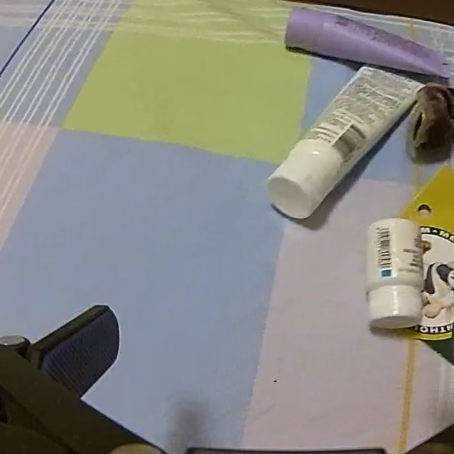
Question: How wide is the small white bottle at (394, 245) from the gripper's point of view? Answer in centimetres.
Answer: 2.5 cm

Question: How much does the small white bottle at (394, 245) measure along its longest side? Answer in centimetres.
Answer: 5.0 cm

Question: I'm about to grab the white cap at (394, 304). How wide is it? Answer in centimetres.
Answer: 2.4 cm

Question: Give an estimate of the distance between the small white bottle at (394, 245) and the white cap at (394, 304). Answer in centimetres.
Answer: 2.7 cm

